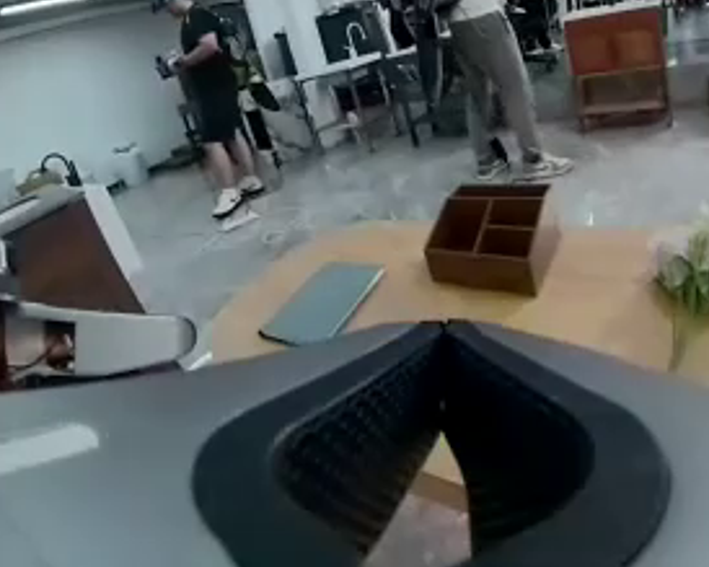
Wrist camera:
depth of the table seen at (596, 299): 0.50 m.
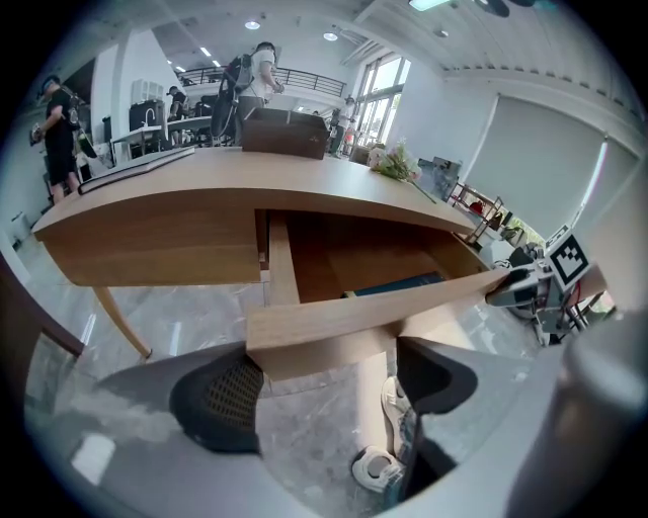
depth of point (220, 295): 0.47 m.
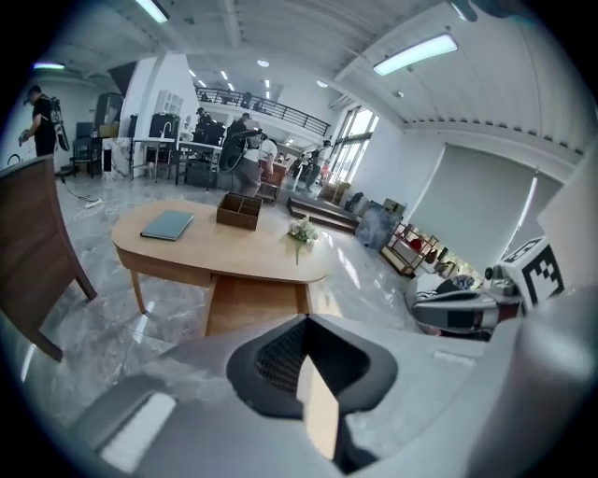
depth of point (288, 217): 2.29 m.
